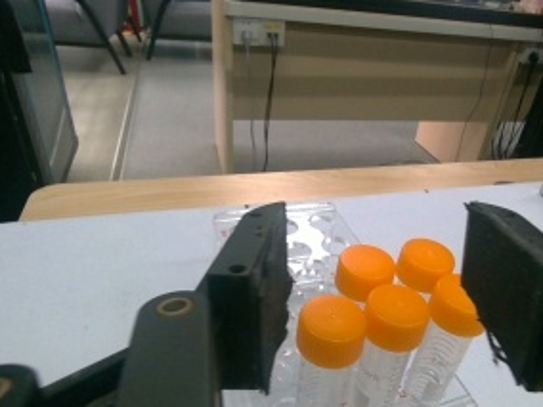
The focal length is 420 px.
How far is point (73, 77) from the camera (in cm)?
275.8
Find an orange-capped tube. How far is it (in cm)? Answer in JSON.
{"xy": [364, 272], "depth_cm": 14.4}
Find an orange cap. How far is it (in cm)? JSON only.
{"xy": [329, 339], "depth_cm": 11.9}
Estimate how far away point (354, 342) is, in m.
0.12
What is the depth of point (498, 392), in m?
0.26
